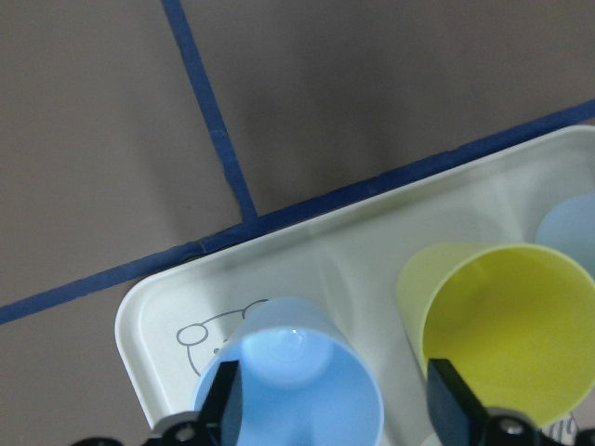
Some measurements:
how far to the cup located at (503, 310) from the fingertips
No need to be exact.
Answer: Distance from the claw tips to the cup located at (503, 310) is estimated at 5in.
